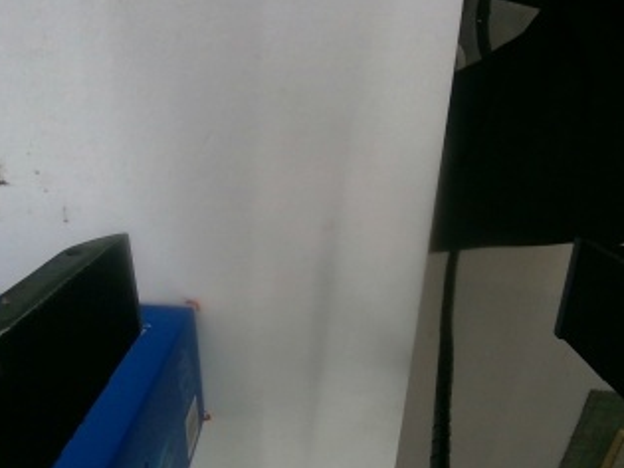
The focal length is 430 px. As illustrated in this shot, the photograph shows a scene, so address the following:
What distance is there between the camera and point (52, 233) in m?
0.258

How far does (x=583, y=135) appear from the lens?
1.104 ft

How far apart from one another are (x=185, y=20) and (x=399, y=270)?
0.595 feet

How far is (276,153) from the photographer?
0.781ft

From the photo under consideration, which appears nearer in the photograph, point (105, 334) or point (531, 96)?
point (105, 334)

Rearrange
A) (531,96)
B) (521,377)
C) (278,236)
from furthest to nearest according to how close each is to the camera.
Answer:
(521,377) > (531,96) > (278,236)

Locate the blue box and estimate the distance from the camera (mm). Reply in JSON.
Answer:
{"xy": [155, 391], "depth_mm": 211}

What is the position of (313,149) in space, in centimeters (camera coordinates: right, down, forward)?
(0.1, -4.6, 23.7)

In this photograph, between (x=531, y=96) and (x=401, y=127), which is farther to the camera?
(x=531, y=96)

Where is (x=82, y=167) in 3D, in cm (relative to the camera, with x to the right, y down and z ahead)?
(-13.2, -3.8, 24.3)

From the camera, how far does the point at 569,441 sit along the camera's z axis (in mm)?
1127

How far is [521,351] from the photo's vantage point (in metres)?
1.023

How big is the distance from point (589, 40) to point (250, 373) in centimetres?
34.7

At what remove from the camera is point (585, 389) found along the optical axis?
1.065 meters

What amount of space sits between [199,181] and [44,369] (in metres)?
0.188

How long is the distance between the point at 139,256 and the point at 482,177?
0.909 feet

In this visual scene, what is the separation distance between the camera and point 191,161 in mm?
240

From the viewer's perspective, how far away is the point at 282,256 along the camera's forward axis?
0.855 feet
